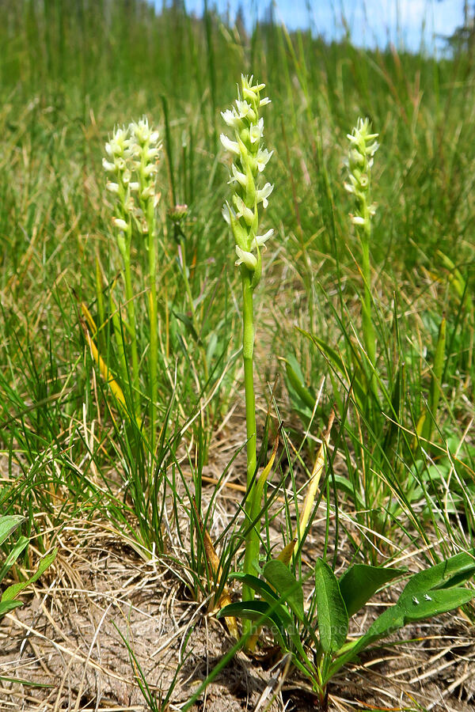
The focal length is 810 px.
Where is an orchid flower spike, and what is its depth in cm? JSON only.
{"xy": [248, 175], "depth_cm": 28.9}
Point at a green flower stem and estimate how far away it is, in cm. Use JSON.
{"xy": [250, 424], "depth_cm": 29.9}
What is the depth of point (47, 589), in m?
0.342
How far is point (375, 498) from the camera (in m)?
0.382
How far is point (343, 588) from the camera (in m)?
0.305
